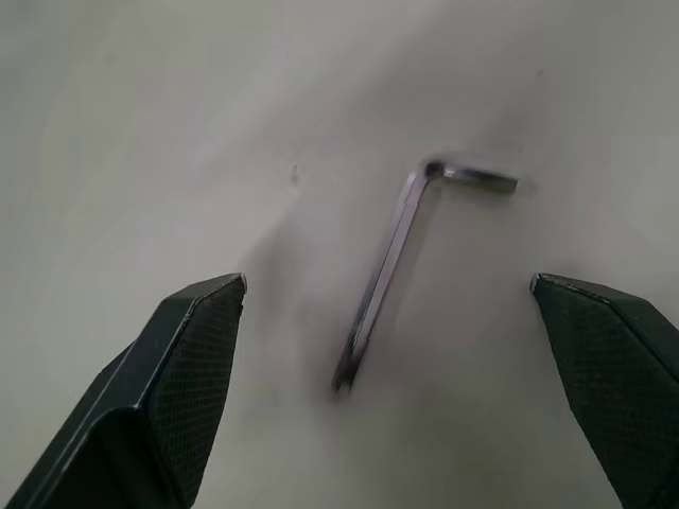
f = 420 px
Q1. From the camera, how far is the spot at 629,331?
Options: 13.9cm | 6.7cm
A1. 6.7cm

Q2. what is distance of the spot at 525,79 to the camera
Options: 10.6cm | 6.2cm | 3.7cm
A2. 10.6cm

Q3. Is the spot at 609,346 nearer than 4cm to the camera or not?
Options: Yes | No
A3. No

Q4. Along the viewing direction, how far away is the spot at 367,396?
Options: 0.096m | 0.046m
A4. 0.096m

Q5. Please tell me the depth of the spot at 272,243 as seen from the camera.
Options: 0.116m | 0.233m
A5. 0.116m

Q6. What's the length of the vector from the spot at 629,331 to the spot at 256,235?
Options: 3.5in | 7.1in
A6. 3.5in

